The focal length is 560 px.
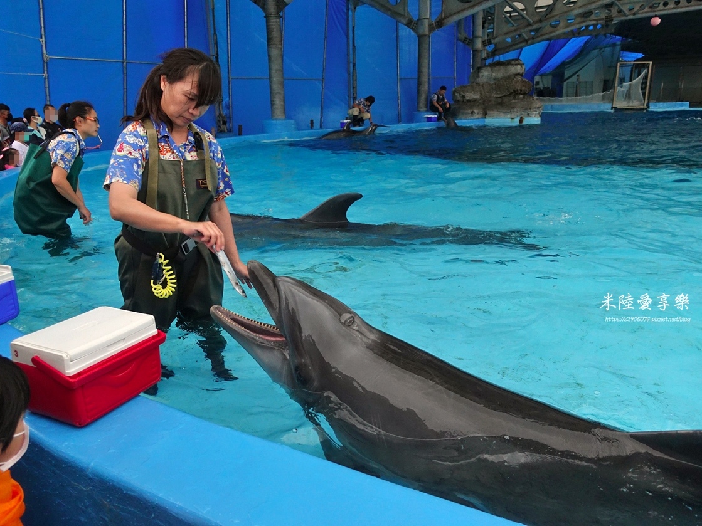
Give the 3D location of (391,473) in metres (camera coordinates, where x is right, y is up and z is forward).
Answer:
(0.16, -0.81, 2.14)

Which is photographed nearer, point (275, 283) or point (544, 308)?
point (275, 283)

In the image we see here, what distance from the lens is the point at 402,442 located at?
211cm

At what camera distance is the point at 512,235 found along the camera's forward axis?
648 cm

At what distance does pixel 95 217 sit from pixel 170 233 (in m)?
5.90

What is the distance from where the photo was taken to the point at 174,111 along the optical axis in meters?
2.47

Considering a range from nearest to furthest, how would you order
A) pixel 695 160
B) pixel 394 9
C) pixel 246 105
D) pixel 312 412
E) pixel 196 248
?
pixel 312 412
pixel 196 248
pixel 695 160
pixel 246 105
pixel 394 9

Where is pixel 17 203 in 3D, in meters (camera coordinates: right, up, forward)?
(-3.17, 0.57, 5.29)

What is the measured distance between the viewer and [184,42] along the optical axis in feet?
58.2

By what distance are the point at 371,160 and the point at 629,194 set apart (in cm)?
631

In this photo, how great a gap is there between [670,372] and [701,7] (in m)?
31.2

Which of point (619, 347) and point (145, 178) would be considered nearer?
point (145, 178)

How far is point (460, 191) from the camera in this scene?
9.73 meters

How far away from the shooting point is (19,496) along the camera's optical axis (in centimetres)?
148

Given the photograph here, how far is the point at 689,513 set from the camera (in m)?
1.75

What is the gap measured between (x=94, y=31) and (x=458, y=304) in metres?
14.1

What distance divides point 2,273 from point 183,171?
946 millimetres

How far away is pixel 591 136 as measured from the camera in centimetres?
1732

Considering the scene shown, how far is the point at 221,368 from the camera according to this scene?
334cm

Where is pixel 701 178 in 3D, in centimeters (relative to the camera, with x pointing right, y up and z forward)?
(619, 150, 985)

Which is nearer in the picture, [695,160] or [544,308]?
[544,308]

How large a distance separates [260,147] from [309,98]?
6515mm

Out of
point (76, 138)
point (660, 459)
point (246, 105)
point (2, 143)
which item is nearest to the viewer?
point (660, 459)
